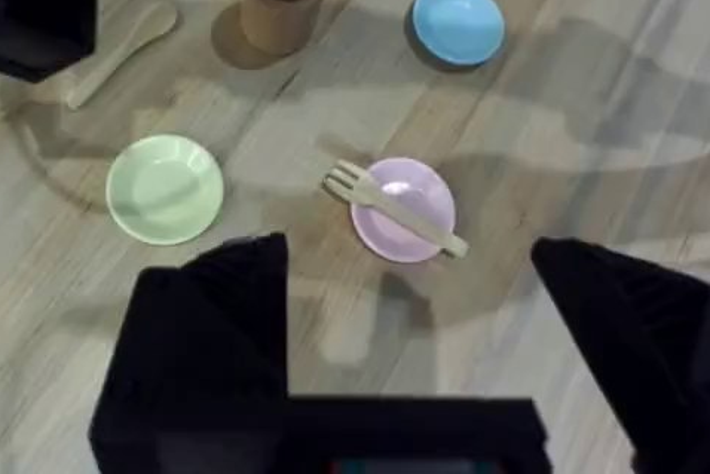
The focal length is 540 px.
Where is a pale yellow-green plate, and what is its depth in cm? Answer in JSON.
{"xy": [164, 190], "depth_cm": 37.9}
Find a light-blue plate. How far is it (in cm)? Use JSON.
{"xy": [458, 20], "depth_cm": 45.3}
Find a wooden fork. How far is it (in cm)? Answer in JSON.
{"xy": [391, 204], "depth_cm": 38.9}
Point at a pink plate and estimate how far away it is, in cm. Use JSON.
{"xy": [416, 180], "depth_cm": 40.6}
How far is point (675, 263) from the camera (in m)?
0.432
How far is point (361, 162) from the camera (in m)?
0.412
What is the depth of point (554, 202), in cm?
42.9
